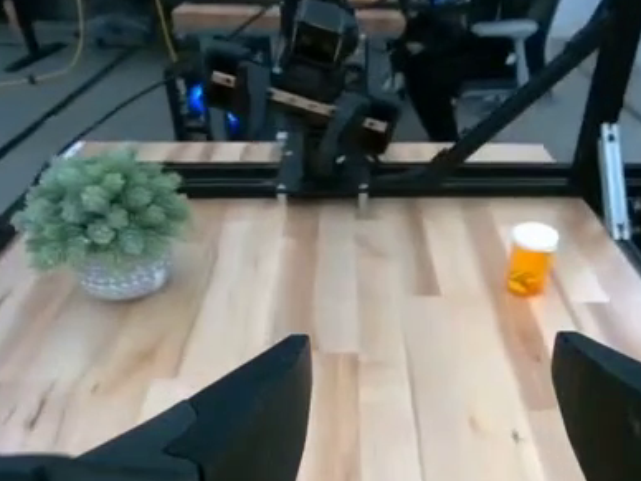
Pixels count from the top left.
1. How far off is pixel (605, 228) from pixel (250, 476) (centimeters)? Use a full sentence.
The 3D distance between pixel (250, 476) and pixel (605, 228) comes to 68.7 cm.
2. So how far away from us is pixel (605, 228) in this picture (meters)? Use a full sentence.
Pixel (605, 228) has a depth from the camera of 0.647 m.
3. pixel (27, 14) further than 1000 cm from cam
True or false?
false
